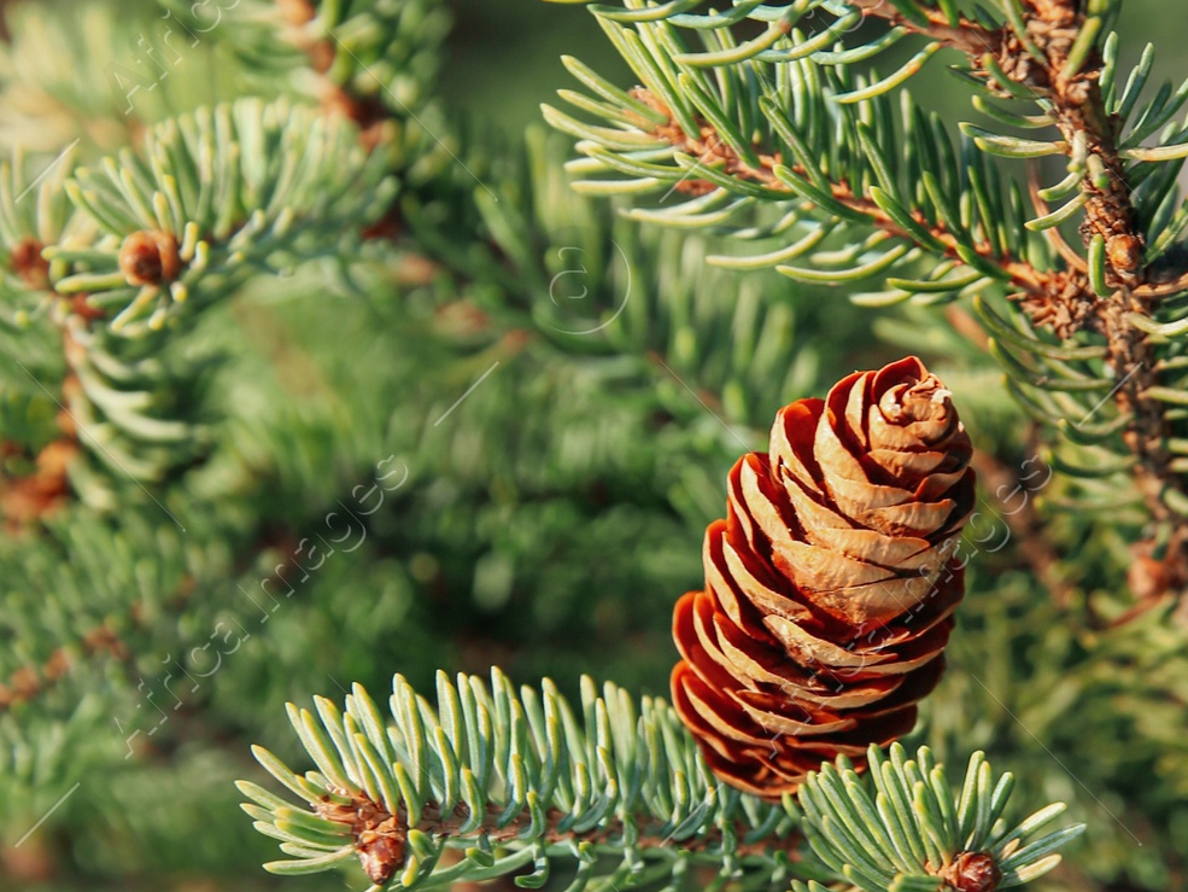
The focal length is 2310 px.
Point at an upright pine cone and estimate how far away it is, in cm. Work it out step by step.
Pixel: (829, 581)
Edges: (742, 786), (922, 363)
Size in the image = √((922 − 742)² + (786 − 363)²) = 460 px
True size ≈ 4.2 cm
Depth = focal length × true size / size in the image = 2310 × 4.2 / 460 = 21.1 cm
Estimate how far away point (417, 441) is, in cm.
29.6
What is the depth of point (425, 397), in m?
0.309
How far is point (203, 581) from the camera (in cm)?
27.9
